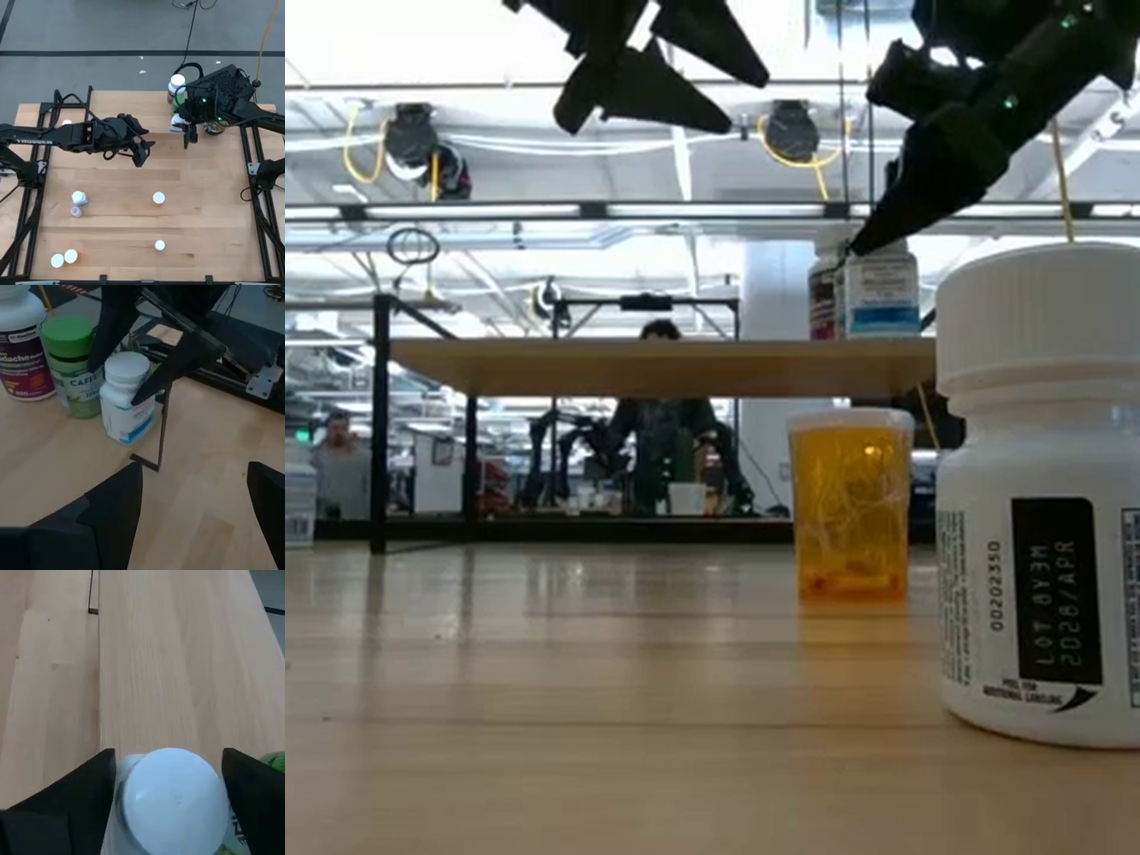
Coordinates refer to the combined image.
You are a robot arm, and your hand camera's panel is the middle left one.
For the fingers to line up with the green-capped bottle near (71, 364), the hand should shift 10.3 centimeters left.
The left/right gap between the gripper fingers and the small white bottle near (127, 404) measures 5.2 centimeters left.
The image puts the green-capped bottle near (71, 364) at a depth of 23.3 centimeters.
Relative to the camera, the small white bottle near (127, 404) sits at a depth of 23.6 centimeters.
To line the gripper up with the green-capped bottle near (71, 364) in its own frame, it must move 3.2 centimeters up.
